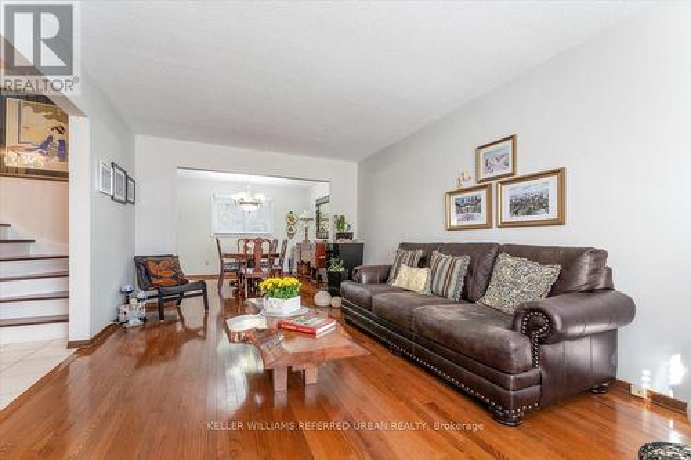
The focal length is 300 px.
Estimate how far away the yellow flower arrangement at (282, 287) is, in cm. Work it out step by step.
Endpoints: (259, 287), (300, 287)
Physical size ≈ 32.9 cm
Size in the image = 300 − 259 = 41 px
Depth = focal length × physical size / size in the image = 300 × 32.9 / 41 = 240.7 cm
